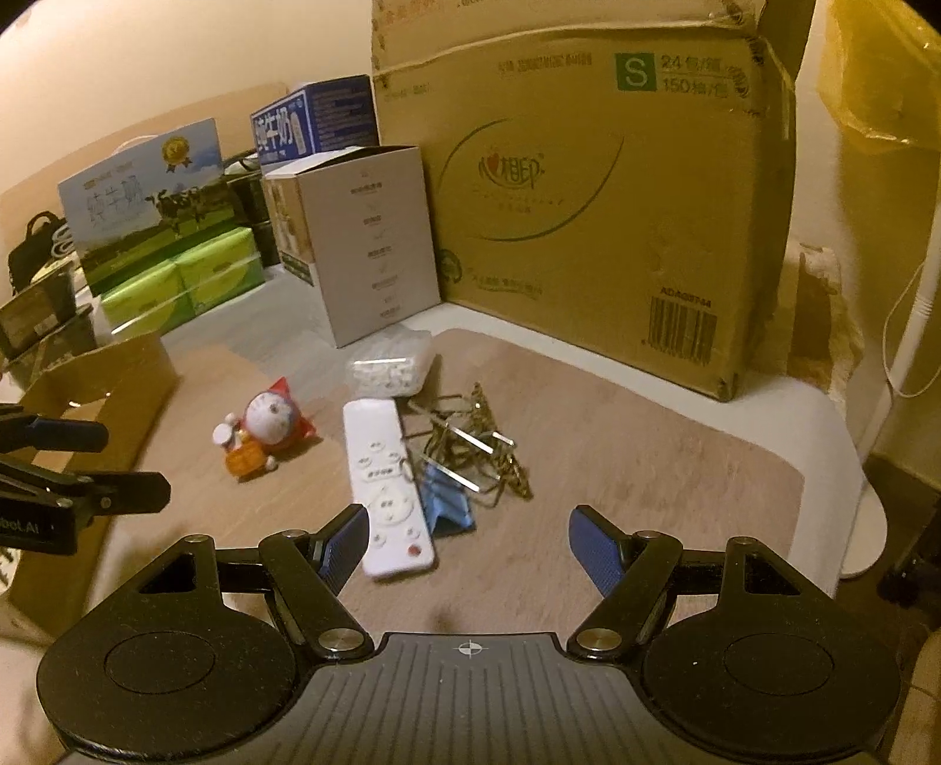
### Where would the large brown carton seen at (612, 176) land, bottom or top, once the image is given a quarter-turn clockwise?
Bottom.

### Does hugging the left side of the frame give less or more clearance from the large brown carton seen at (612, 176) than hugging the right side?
More.

